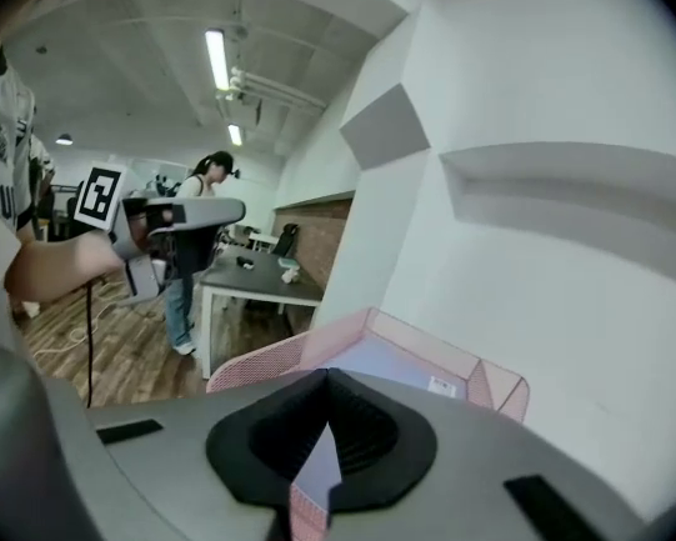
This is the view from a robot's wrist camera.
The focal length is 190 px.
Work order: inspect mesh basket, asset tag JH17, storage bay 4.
I'm trying to tell which is farther from the camera, the spot at pixel [255, 335] or the organizer located at [259, 361].
Looks like the spot at pixel [255, 335].

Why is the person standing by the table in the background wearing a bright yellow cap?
The cap is black, not yellow.

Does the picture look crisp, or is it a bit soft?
A bit soft, with smeared fine detail.

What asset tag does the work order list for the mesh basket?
JH17

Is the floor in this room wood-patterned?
Yes, it has a wood-plank look.

